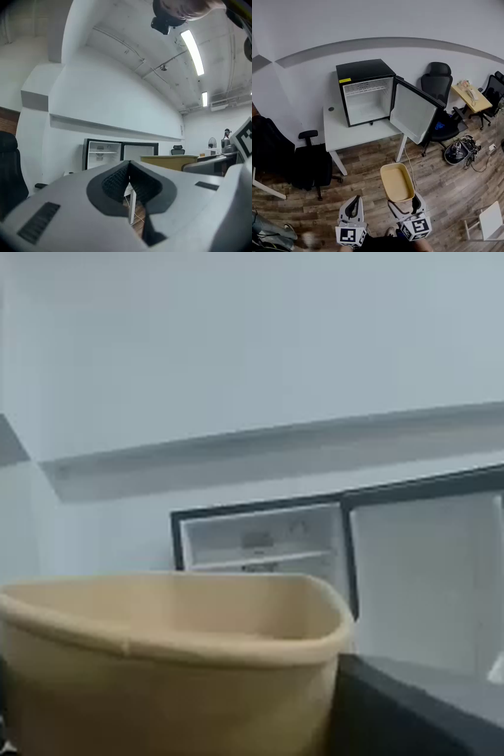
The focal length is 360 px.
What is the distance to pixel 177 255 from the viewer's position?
1.131 metres

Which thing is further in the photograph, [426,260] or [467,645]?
[426,260]

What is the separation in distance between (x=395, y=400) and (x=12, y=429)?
48.62 inches

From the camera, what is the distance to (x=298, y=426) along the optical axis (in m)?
1.161

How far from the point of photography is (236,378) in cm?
112.1

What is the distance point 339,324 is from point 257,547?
0.783 meters

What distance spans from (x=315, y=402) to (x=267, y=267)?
20.77 inches

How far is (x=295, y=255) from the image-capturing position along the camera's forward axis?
1.149 metres

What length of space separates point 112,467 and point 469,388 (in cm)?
129.5

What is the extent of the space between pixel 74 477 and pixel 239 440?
63.7cm

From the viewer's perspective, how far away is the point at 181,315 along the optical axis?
3.682 feet

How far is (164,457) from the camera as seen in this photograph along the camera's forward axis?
4.144 ft

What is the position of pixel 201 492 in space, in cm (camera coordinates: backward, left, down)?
(-126.4, 17.9, -3.8)

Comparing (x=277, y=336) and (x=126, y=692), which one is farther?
(x=277, y=336)

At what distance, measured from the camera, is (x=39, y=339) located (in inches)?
43.24

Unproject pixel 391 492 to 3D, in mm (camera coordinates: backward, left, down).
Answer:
(-696, -269, -19)

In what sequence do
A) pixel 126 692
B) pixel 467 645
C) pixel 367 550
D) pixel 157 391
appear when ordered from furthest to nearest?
pixel 157 391 → pixel 367 550 → pixel 467 645 → pixel 126 692

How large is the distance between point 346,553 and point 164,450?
0.726 metres

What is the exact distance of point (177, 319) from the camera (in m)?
1.121

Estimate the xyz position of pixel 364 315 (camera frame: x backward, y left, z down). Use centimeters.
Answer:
(-114.9, -40.5, -63.3)

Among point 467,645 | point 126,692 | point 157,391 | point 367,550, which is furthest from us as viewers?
point 157,391

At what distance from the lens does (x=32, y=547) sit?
3.399ft

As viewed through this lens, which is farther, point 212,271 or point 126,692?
point 212,271
